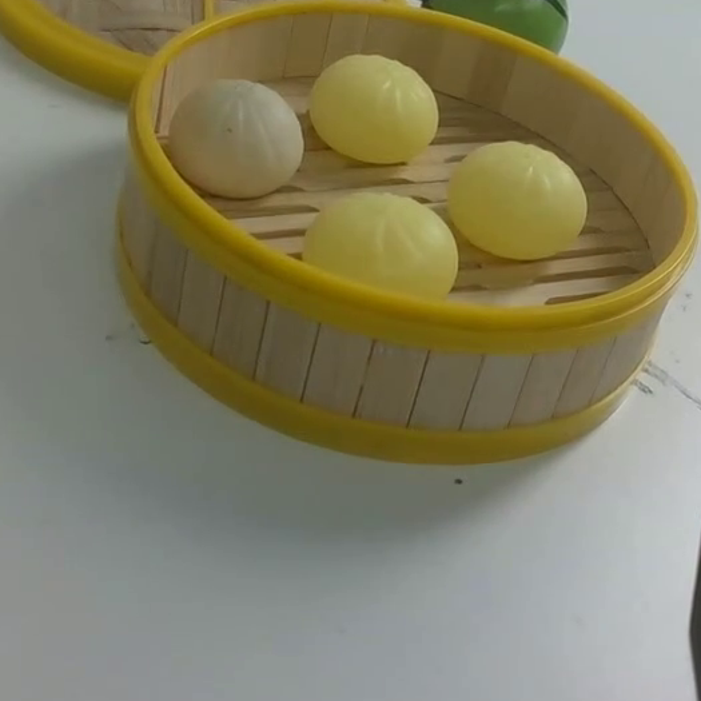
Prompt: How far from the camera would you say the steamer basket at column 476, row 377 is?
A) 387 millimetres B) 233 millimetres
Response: A

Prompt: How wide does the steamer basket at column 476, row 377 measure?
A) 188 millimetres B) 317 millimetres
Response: A

